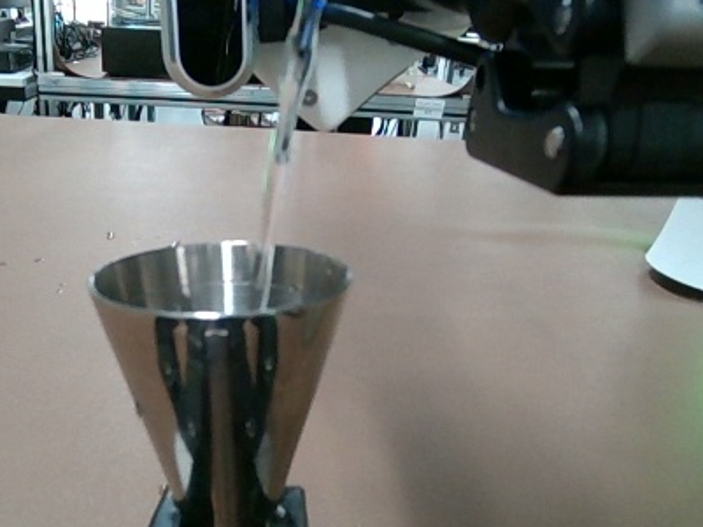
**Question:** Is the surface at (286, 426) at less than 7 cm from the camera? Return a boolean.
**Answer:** False

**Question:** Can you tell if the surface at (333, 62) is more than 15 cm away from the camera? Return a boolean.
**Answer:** True

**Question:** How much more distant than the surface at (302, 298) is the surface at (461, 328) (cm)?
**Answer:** ~40.9 cm

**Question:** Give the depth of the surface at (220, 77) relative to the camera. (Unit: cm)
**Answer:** ~20.5 cm

